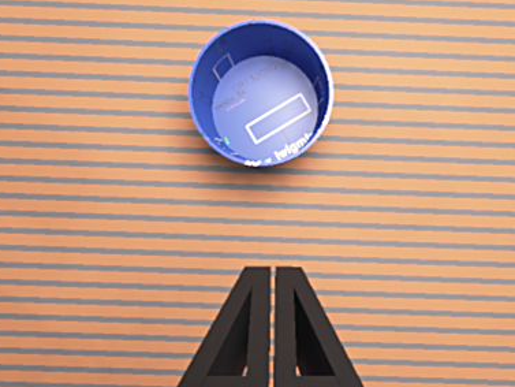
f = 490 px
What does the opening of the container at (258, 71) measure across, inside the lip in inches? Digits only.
2.1
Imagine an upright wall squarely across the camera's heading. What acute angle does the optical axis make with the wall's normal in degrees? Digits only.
86
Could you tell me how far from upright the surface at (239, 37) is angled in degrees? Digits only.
3
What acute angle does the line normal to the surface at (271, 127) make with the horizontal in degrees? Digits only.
90
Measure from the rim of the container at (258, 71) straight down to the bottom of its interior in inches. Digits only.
1.4
